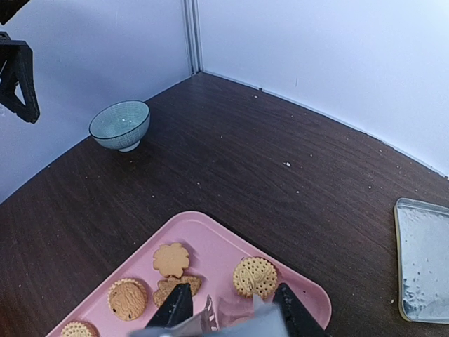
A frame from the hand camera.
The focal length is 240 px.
[request] To grab the tan swirl cookie @ (170, 261), should the gripper head left or right in the camera's view?
[reply] left
[request] Suppose a robot drags the ruffled tan cookie @ (127, 296) a little to the right. Relative to the image, is that toward the centre or away from the centre?
[reply] toward the centre
[request] For a narrow frame that holds only half the photo, right or left, which half should go in so the ruffled tan cookie @ (127, 296) is included?
[reply] left
